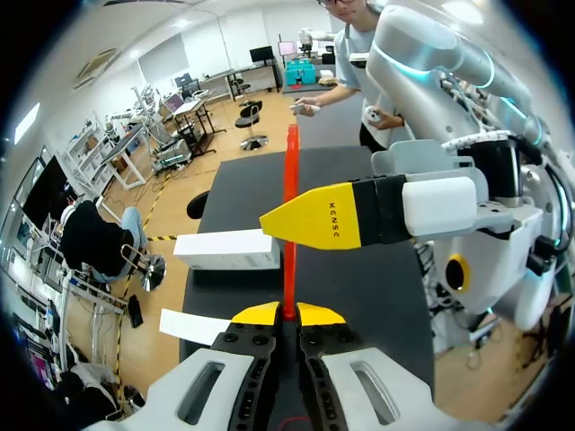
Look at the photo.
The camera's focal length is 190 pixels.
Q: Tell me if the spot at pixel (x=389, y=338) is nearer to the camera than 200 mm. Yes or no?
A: No.
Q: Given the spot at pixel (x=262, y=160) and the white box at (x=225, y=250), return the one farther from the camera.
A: The spot at pixel (x=262, y=160) is further.
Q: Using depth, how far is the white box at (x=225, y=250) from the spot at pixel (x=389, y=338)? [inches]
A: It comes to 17.9 in.
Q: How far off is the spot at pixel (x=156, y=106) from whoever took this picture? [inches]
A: It's 77.3 in away.
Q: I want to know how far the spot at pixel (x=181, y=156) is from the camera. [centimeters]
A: Approximately 222.6 cm.
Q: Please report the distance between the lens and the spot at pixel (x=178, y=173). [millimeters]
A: The depth is 2282 mm.
